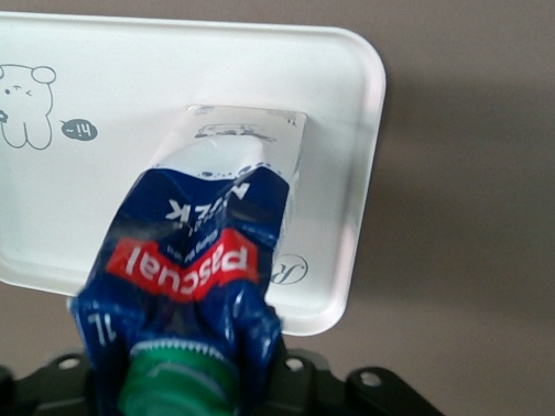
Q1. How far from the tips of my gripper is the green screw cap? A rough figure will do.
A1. 7 centimeters.

